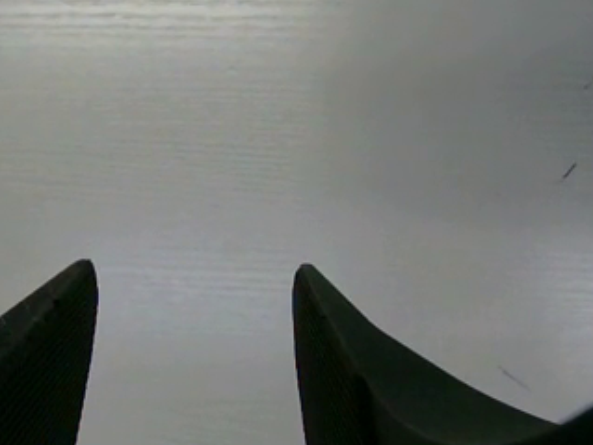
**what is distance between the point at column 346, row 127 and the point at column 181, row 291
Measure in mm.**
Just about 113mm.

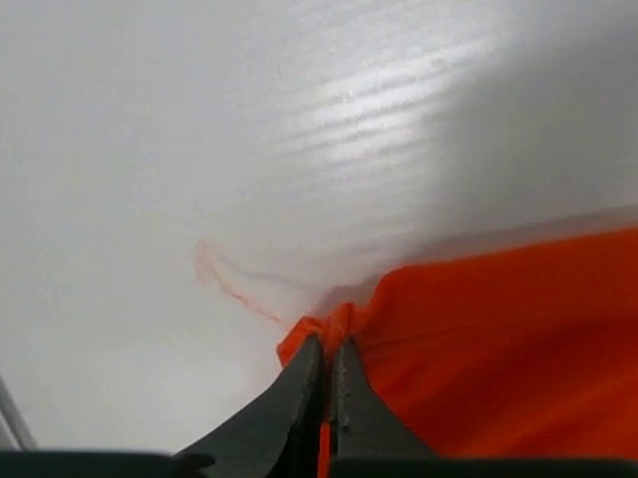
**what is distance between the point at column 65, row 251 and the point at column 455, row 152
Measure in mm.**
Just about 122mm.

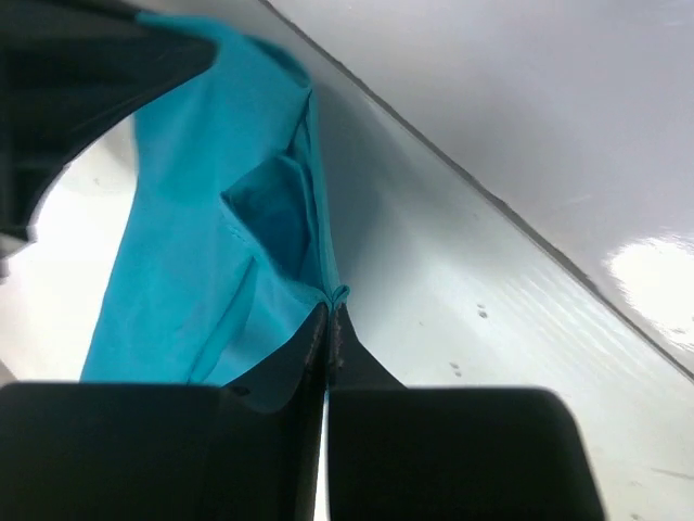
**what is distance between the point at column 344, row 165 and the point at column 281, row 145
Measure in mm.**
Just about 35mm.

